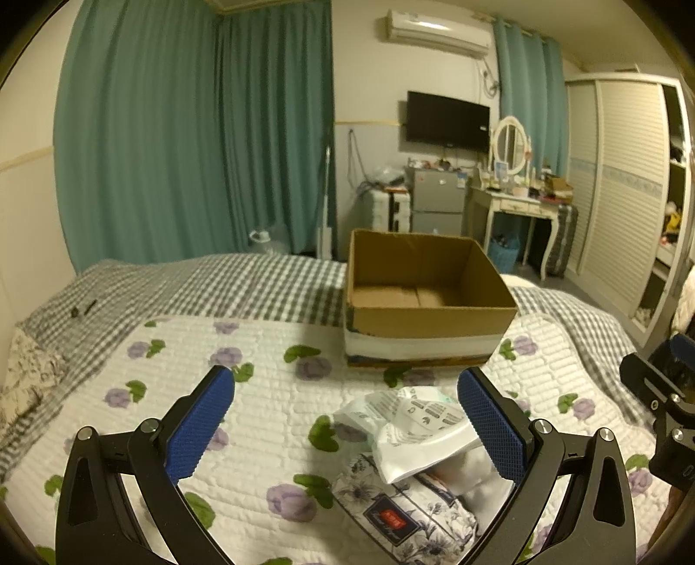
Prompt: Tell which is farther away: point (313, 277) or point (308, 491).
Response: Point (313, 277) is further.

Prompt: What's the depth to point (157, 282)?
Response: Maybe 51.6 cm.

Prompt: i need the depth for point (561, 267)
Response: I'd estimate 189.9 cm.

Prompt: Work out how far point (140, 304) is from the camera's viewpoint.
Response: Estimated at 43.3 cm.

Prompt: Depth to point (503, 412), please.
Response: The camera is 6.9 cm from point (503, 412).

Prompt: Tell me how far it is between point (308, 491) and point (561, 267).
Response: About 269.8 cm, straight-line.

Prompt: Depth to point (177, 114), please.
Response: Estimated at 109.0 cm.

